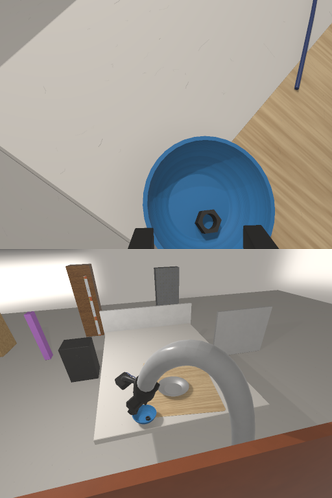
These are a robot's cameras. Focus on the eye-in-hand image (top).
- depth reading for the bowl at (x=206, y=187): 229 mm
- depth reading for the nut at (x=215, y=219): 217 mm
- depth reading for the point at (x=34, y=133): 224 mm
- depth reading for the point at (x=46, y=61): 245 mm
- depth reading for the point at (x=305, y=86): 287 mm
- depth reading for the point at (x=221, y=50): 283 mm
